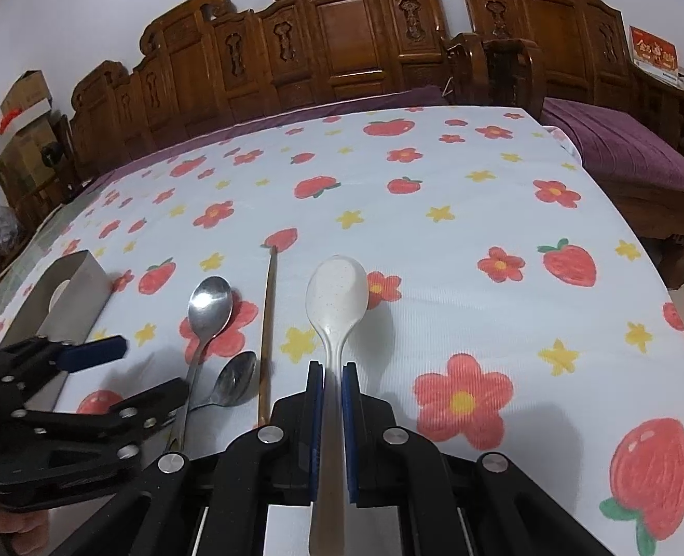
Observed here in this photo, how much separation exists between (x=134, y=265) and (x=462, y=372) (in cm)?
36.4

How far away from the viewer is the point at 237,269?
10.70 inches

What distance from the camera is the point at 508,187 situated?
28.4 centimetres

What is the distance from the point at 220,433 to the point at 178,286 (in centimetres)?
16.2

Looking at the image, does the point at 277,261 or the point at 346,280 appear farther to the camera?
the point at 277,261

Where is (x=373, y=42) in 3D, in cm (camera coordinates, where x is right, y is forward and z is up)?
(12.2, 92.7, 85.6)

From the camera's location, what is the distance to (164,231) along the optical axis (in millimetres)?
366

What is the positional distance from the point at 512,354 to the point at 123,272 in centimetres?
40.2

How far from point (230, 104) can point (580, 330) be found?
4.571ft

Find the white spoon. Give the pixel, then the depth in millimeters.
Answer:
[338,292], 149 millimeters

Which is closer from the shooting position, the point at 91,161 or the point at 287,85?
the point at 287,85

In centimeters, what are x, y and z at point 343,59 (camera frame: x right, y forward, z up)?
(1.3, 98.5, 80.8)

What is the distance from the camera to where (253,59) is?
1033mm

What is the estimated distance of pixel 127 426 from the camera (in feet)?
0.363

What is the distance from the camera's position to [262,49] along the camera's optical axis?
3.297 feet

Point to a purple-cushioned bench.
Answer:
[635,157]

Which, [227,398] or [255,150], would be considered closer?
[227,398]

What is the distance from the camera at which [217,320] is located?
8.60 inches

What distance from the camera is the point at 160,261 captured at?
316 millimetres
